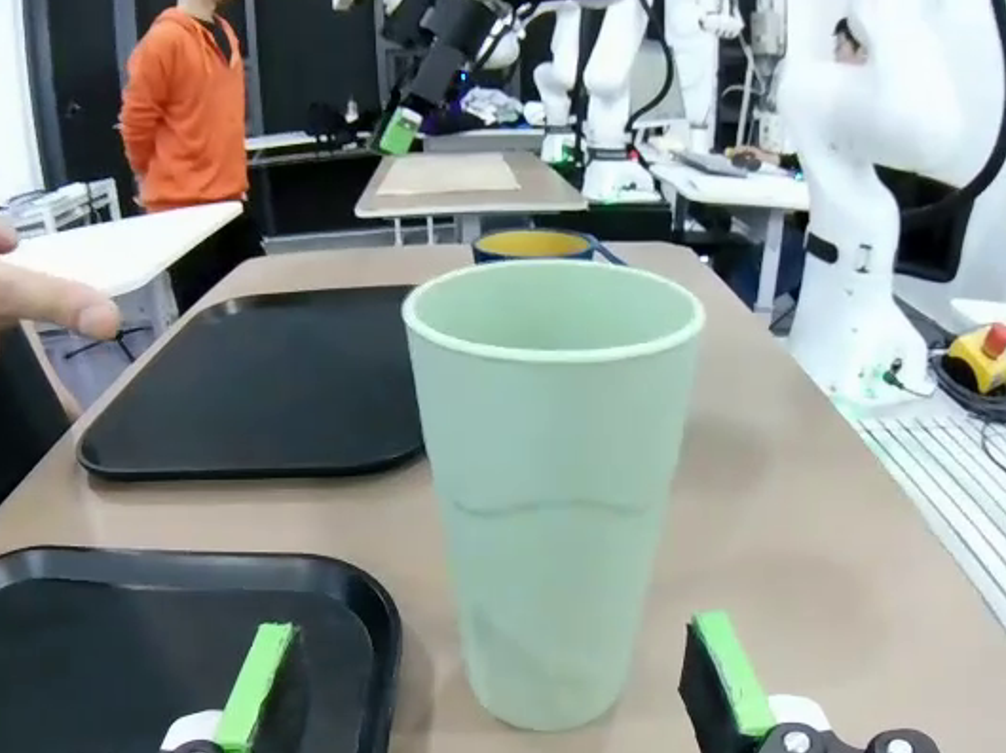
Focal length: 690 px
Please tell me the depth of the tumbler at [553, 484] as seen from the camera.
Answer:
The depth of the tumbler at [553, 484] is 18.1cm.
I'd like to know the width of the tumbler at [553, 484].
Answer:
The real width of the tumbler at [553, 484] is roughly 7.2cm.
